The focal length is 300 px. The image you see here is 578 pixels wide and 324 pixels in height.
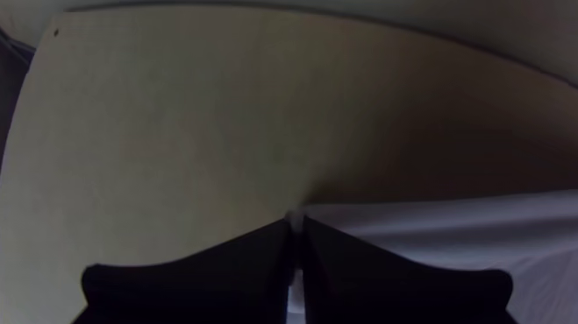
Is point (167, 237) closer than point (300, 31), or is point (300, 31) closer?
point (167, 237)

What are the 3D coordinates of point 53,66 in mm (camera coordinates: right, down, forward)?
(-252, -96, 237)

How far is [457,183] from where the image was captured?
23.5 cm

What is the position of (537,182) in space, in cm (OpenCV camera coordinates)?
(26.7, 2.7, 24.6)

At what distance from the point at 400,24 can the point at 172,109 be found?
0.245m

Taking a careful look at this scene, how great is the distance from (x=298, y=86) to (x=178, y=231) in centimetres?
14.9

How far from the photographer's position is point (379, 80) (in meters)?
0.251

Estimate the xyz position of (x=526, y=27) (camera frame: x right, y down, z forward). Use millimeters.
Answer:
(267, -147, 236)

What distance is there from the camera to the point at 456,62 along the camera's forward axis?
266mm

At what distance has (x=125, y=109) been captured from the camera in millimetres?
231

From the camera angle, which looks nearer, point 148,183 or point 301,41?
point 148,183

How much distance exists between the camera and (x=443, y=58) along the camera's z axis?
26.5 centimetres

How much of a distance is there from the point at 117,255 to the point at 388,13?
33.7cm

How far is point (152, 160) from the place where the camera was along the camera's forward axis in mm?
223

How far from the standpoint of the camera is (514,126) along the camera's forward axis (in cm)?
26.0

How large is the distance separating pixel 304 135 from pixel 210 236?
4.13 inches

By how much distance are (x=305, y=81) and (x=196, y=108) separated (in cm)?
9.2

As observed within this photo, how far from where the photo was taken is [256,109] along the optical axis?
0.237 metres

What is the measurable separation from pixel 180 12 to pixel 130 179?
16.4cm

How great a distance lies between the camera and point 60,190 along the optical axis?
0.213 m

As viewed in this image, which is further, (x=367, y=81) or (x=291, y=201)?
(x=367, y=81)
